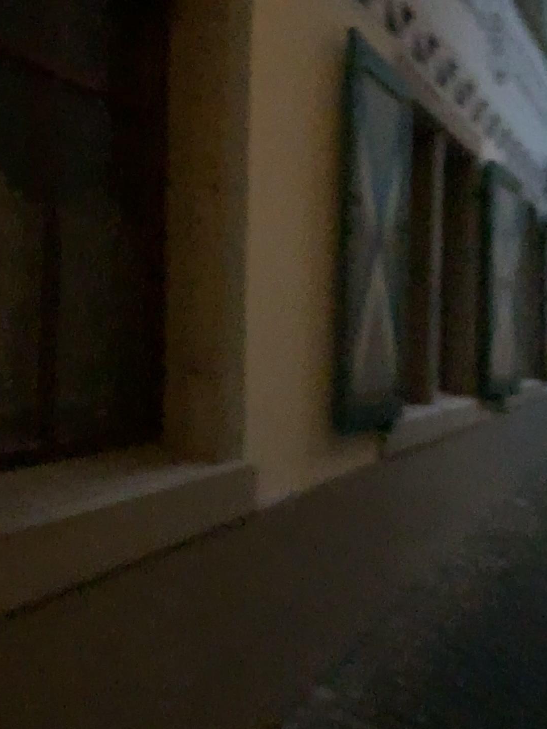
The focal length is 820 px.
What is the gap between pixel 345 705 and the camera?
281cm

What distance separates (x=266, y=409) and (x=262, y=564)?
19.3 inches

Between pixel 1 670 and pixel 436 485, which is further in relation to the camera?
pixel 436 485

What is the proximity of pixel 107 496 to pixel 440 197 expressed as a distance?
3.12 metres

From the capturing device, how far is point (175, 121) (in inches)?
95.4

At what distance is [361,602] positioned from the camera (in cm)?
338

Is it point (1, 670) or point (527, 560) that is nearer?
point (1, 670)

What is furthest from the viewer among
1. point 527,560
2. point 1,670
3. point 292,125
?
point 527,560

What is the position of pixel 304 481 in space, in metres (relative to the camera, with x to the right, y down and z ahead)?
(0.11, 0.42, 2.94)

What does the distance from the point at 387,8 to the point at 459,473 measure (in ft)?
8.53

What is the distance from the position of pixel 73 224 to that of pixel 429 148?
2.61 m

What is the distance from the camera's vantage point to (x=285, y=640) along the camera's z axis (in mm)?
2768

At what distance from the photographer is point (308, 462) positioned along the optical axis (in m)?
2.97

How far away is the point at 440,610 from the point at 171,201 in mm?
2316

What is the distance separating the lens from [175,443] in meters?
2.44

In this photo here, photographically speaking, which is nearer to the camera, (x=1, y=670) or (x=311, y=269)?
(x=1, y=670)

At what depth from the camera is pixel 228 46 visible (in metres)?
2.41

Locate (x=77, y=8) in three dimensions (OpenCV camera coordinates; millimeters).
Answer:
(-649, -1177, 2676)

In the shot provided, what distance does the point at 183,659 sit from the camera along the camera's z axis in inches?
87.4

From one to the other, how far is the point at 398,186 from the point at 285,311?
3.65 ft

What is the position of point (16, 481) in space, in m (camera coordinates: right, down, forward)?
(-0.59, 0.27, 1.92)

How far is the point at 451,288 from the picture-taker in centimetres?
475

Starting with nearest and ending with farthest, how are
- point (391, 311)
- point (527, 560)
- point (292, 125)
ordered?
point (292, 125) → point (391, 311) → point (527, 560)
